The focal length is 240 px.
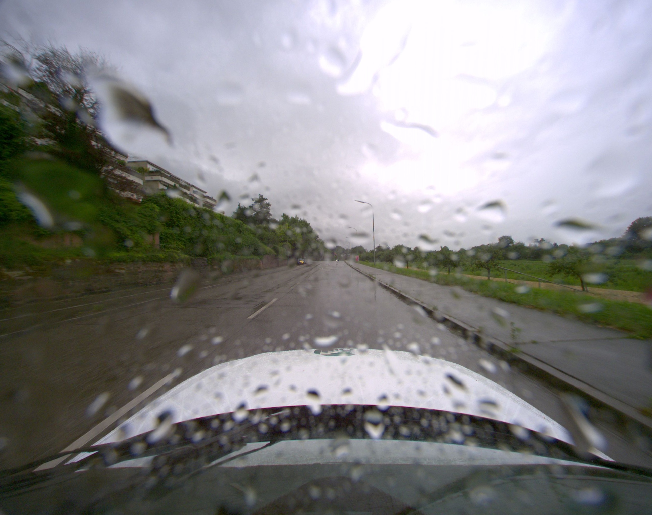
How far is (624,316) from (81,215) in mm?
16741

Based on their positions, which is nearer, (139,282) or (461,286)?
(461,286)

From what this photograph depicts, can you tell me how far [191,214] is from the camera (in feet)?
63.9

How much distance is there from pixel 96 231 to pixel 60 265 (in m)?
2.81

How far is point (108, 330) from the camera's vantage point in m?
5.45

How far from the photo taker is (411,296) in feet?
27.8

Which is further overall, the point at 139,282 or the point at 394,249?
the point at 394,249

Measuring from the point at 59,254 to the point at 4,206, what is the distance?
1.96 metres

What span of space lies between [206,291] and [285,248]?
4339 cm

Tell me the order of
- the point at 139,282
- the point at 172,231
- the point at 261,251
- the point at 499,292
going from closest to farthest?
1. the point at 499,292
2. the point at 139,282
3. the point at 172,231
4. the point at 261,251

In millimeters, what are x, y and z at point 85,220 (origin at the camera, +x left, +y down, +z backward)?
(10371, -1500, -10340)

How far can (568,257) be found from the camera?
18736 mm

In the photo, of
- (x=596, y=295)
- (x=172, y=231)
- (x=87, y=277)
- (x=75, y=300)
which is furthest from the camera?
(x=172, y=231)

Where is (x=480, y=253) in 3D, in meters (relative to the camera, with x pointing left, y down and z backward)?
(-18.31, -0.31, -29.77)

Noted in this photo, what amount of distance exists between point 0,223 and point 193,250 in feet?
41.0

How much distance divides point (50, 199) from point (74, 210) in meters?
0.73

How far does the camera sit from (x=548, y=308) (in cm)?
567

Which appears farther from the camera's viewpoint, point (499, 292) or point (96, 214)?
point (96, 214)

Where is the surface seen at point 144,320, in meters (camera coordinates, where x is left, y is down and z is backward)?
(4.67, 1.59, -6.11)

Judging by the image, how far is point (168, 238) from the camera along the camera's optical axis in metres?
17.2

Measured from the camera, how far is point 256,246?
31121 millimetres

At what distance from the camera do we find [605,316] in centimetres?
454

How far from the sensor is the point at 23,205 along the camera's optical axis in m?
8.06
